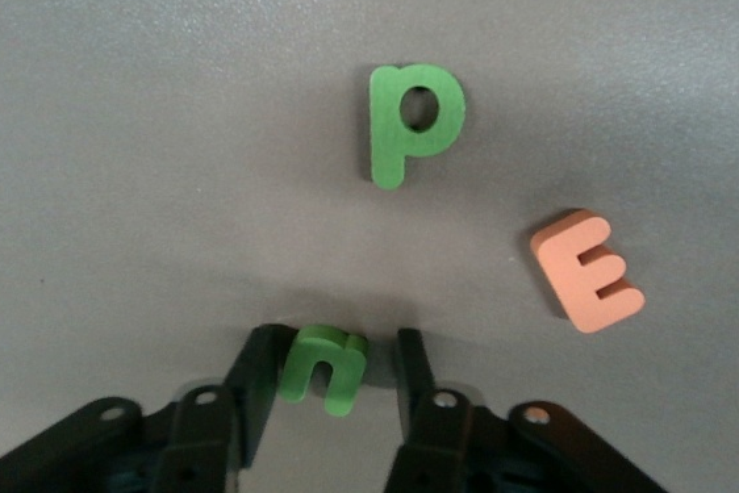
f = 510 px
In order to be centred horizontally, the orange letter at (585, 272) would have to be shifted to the left.
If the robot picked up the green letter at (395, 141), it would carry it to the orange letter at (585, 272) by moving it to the right in the frame.
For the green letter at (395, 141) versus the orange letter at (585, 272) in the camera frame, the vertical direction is up.
